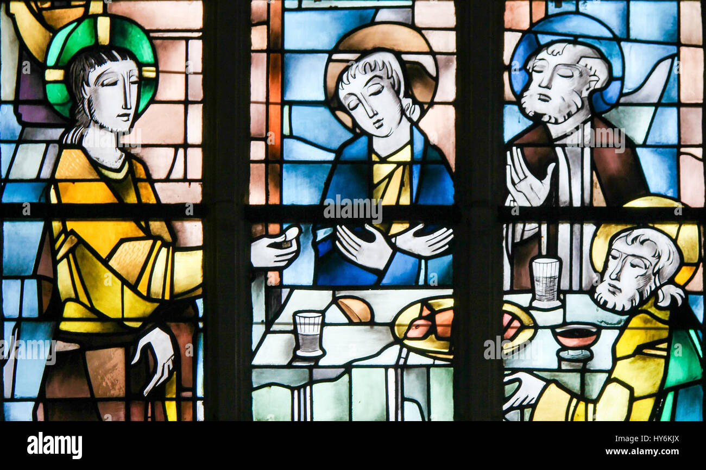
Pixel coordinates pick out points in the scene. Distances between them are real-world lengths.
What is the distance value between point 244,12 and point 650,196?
2205mm

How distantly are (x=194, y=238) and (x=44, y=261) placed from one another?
73 centimetres

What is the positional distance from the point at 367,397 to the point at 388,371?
0.16m

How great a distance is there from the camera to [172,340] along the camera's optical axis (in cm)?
421

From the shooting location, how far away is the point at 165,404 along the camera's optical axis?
13.7 feet

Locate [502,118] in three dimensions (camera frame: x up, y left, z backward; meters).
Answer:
(0.57, -0.74, -4.32)

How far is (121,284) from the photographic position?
4242 mm

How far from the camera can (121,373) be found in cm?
418

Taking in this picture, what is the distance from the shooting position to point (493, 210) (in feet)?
13.9

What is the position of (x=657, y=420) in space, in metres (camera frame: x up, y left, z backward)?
(-0.88, -1.45, -4.16)

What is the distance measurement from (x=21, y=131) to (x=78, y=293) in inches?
34.1

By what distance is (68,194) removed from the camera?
4.30 m

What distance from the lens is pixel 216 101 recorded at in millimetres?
4246

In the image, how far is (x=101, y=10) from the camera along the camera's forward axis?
4422 millimetres

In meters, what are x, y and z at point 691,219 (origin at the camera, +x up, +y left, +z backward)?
(0.07, -1.66, -4.29)

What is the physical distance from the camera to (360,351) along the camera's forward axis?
13.8 feet

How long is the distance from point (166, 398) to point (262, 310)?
2.01 feet

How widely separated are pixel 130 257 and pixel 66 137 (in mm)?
685
